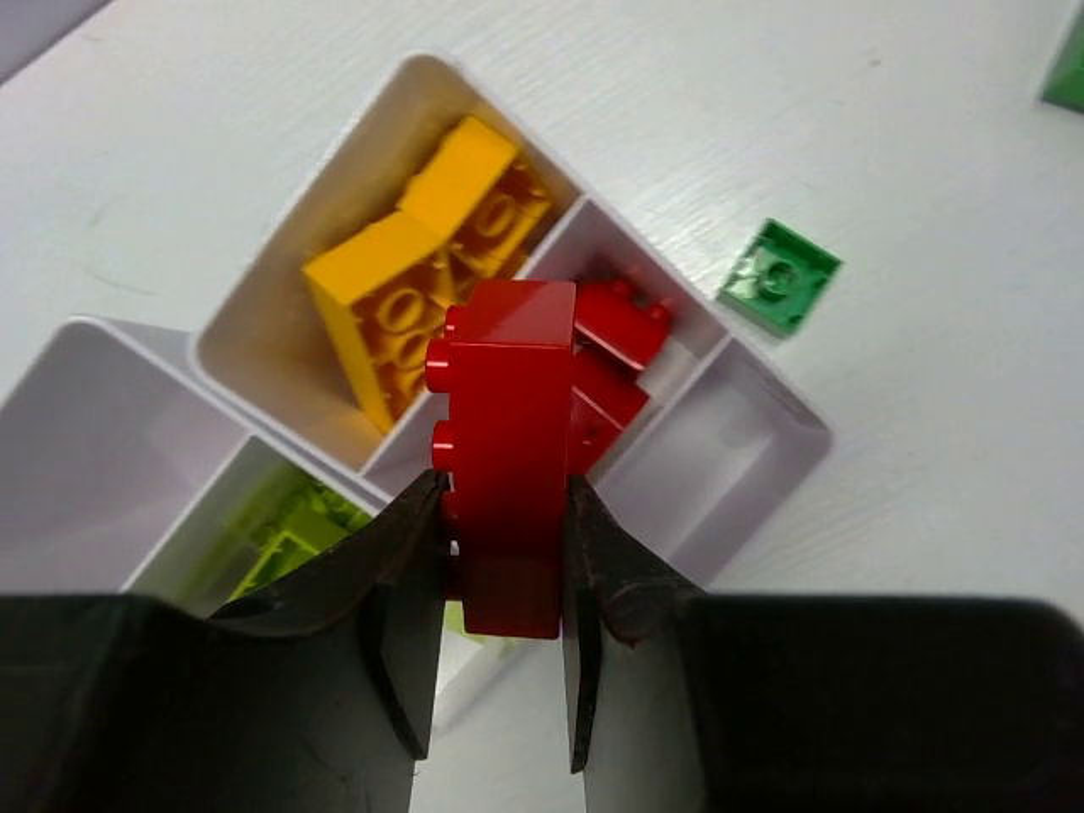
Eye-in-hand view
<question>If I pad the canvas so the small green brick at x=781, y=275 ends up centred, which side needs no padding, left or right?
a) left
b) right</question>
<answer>a)</answer>
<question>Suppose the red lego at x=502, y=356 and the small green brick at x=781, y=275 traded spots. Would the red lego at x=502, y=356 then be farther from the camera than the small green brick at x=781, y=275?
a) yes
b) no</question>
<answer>a)</answer>
